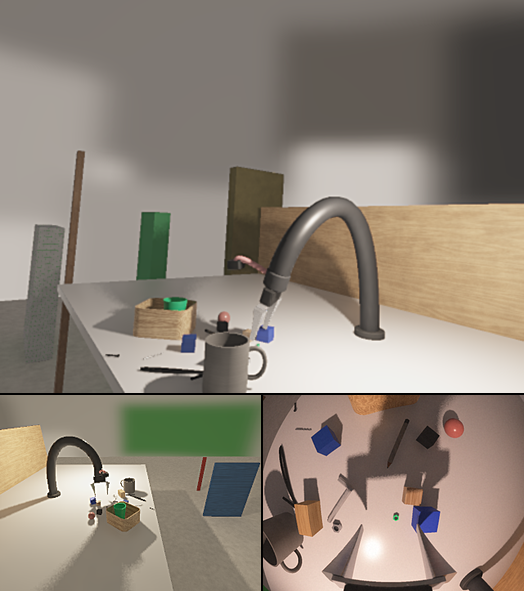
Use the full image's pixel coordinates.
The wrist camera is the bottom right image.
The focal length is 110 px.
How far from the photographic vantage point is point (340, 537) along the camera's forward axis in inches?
7.64

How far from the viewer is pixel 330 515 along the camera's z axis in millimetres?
181

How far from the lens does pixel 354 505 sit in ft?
0.62

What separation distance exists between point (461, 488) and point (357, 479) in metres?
0.20

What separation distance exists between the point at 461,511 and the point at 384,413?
249mm

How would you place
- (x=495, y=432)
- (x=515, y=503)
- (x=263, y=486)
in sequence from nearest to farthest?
(x=263, y=486)
(x=495, y=432)
(x=515, y=503)

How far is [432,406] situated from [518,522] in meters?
0.53

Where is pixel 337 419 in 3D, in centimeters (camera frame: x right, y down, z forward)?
(-10.7, -14.0, 16.9)

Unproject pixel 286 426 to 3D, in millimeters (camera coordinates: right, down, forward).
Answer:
(-251, -155, 153)

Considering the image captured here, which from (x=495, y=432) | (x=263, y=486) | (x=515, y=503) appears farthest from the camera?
(x=515, y=503)

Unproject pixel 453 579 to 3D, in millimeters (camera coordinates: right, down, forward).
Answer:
(178, 254, 239)

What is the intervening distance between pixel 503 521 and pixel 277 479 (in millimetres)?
631

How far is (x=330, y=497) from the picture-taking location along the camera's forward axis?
0.605ft

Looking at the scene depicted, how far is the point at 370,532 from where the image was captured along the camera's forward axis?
0.20m

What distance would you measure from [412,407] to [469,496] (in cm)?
21.9

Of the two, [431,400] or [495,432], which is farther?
[495,432]

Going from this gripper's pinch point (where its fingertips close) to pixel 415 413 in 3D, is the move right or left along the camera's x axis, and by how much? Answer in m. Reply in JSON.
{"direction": "right", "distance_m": 0.048}

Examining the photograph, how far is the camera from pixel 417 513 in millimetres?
175

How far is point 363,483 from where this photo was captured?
0.616ft

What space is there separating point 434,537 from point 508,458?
343mm

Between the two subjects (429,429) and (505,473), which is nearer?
(429,429)

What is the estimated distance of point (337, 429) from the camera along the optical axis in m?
0.17

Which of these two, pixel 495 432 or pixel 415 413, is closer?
pixel 415 413

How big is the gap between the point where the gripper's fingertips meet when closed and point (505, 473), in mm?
352

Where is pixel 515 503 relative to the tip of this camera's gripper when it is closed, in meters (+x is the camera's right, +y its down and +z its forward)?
(0.445, -0.012, 0.076)

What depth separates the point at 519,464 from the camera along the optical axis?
0.23 m
